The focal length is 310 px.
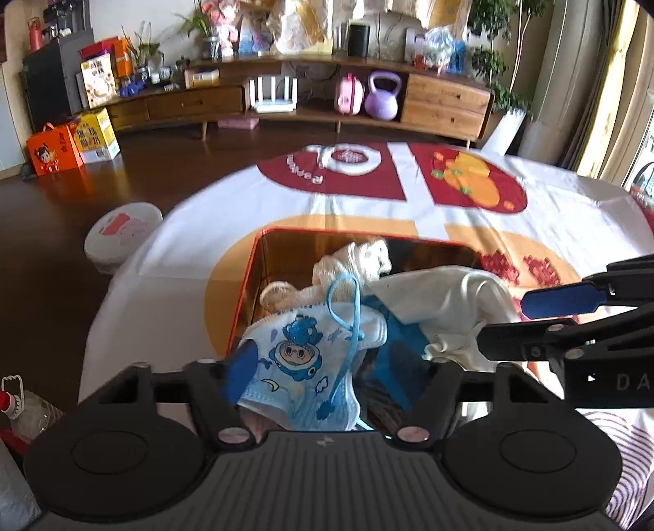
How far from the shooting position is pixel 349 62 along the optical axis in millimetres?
1318

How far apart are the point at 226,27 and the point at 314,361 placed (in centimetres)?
189.1

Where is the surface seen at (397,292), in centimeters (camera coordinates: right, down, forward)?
(4.8, 1.3, 19.6)

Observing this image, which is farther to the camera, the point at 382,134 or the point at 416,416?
the point at 382,134

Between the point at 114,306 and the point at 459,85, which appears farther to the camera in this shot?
the point at 459,85

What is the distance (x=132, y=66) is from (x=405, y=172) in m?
2.03

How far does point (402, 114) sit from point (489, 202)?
4.298 ft

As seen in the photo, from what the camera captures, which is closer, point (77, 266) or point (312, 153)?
point (312, 153)

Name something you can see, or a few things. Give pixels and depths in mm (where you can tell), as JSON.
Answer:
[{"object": "rolled white towel", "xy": [360, 257], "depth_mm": 228}, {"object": "long wooden sideboard", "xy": [327, 102], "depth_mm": 1610}, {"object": "white cloth", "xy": [446, 294], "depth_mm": 177}, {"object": "white round stool", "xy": [123, 233], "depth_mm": 759}, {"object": "red tin box", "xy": [249, 282], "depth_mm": 211}, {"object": "bottle", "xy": [16, 404]}]

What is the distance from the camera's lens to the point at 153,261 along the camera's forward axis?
0.947ft

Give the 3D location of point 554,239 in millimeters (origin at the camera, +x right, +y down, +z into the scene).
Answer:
(352, -50, 370)

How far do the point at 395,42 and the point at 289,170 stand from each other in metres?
1.67

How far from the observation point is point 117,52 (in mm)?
1225

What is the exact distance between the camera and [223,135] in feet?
5.34

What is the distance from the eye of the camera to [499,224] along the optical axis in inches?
14.82

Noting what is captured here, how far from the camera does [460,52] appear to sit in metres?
1.36

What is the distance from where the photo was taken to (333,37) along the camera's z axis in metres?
1.36

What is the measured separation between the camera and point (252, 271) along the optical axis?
0.710ft
